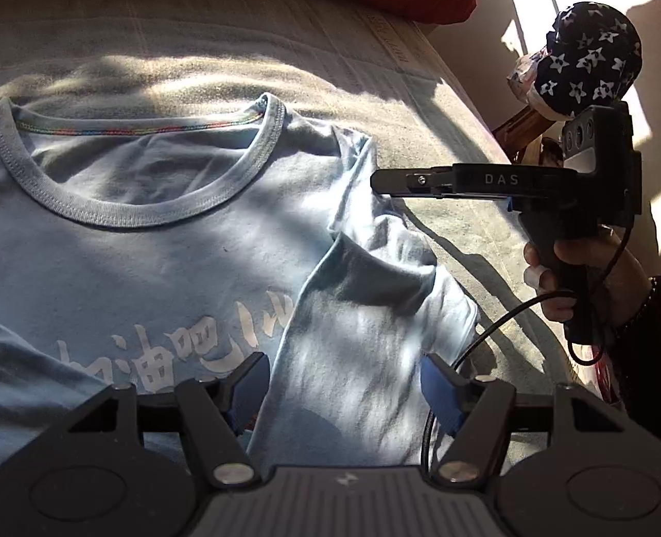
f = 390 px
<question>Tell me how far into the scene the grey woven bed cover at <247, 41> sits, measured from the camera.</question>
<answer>29.7 centimeters</answer>
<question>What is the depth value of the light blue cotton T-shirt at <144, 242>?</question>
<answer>17.7 centimeters</answer>
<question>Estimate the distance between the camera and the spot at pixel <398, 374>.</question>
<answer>22.7 centimeters</answer>
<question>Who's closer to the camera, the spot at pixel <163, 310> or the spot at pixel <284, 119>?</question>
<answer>the spot at pixel <163, 310></answer>
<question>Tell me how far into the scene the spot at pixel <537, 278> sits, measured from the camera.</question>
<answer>25.9 centimeters</answer>
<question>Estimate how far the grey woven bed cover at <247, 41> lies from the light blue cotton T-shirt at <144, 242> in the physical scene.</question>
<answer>22.6 centimeters</answer>
